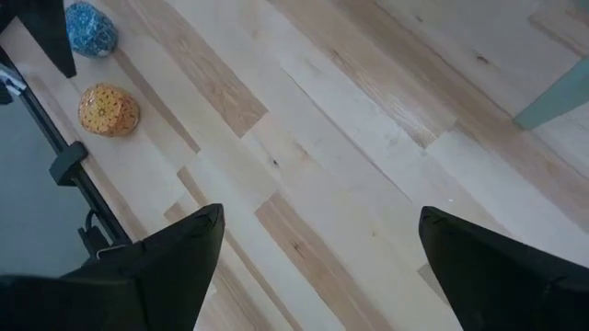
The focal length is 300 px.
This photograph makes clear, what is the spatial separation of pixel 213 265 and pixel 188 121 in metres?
0.303

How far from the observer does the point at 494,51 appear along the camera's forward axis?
0.294 metres

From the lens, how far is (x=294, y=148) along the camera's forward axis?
1.089 feet

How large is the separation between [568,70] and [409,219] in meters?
0.200

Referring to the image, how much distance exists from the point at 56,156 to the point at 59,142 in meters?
0.020

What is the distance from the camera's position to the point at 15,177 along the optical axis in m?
0.434

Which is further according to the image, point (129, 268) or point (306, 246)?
point (306, 246)

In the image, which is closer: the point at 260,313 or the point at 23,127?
the point at 260,313

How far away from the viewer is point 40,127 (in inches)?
16.73

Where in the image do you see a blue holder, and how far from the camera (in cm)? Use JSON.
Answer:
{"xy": [92, 29], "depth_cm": 37.0}

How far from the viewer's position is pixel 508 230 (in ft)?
0.901

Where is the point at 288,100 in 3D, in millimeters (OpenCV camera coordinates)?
(-8, -76, 339)

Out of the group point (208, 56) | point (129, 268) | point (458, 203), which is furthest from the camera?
point (208, 56)

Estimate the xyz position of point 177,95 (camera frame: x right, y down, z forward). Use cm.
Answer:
(-14.9, -9.1, 37.5)

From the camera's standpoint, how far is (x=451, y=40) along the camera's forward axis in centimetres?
30.5

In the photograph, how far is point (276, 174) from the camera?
33.4 centimetres

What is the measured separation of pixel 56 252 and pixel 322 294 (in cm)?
36.0

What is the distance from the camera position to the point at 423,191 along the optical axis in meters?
0.296
